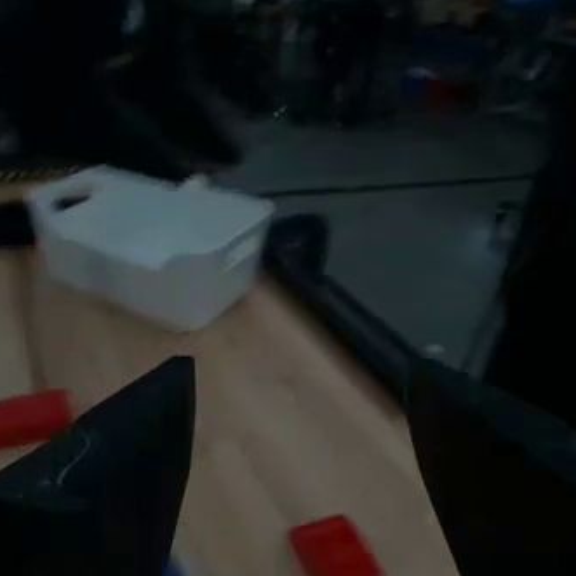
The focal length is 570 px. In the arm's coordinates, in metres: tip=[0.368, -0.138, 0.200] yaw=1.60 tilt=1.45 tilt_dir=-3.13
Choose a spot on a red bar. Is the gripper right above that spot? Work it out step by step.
Red bar: at (20, 420)
Spot straight below the gripper: below the picture
Gap right in the picture ≈ -0.141 m
Gap up in the picture ≈ 0.189 m
Picture right, in the arm's axes = (cos(yaw), sin(yaw)) = (cos(1.60), sin(1.60)) = (-0.029, 1.000)
Picture up, in the arm's axes = (-sin(yaw), cos(yaw)) = (-1.000, -0.029)
Move = gap right * picture right + gap up * picture up = -0.141 * (-0.029, 1.000) + 0.189 * (-1.000, -0.029) = (-0.185, -0.146) m
Target = tip + move = (0.368, -0.138) + (-0.185, -0.146) = (0.183, -0.284) m
Distance to move = sqrt((-0.185)^2 + (-0.146)^2) = 0.236 m
Lined up (within 0.02 m)? 0.236 >= 0.02, so no
